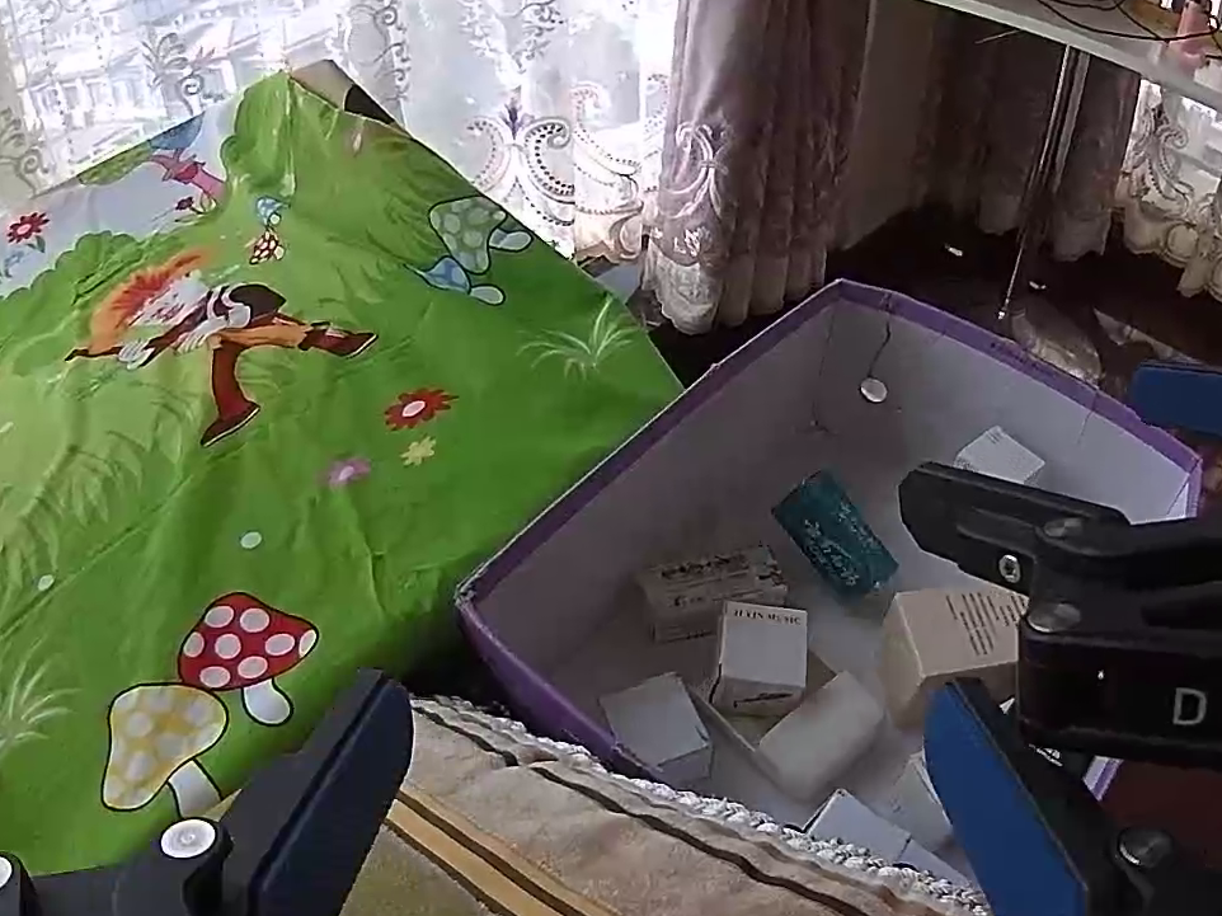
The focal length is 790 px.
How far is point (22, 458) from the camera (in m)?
0.353
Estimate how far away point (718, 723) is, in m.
0.358
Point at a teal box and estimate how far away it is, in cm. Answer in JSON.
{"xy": [816, 515], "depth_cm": 42.8}
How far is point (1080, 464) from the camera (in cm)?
40.4
